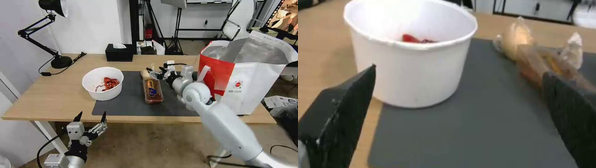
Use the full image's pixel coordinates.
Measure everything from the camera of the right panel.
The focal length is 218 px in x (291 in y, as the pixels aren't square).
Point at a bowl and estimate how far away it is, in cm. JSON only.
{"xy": [410, 46], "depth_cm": 28.9}
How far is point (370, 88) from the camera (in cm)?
12.3
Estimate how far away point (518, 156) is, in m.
0.310
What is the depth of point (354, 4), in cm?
39.4
